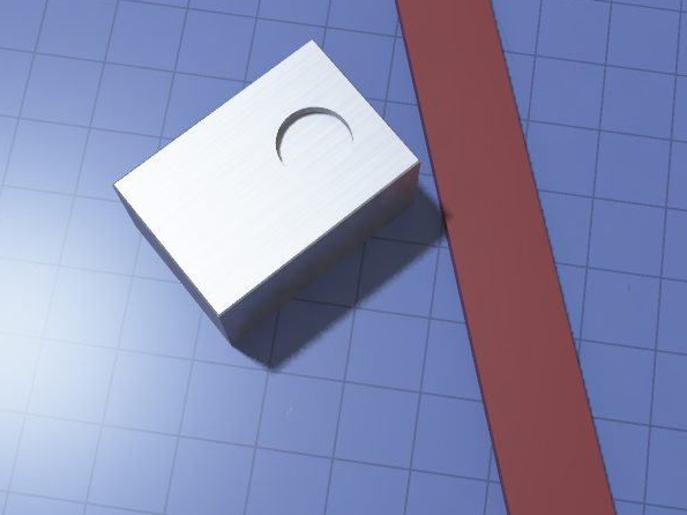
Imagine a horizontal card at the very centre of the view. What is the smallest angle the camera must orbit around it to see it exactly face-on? 16 degrees
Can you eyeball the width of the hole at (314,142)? 2 centimeters
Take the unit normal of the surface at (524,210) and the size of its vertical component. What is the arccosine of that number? 0 degrees
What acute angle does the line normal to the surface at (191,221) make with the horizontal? 90 degrees
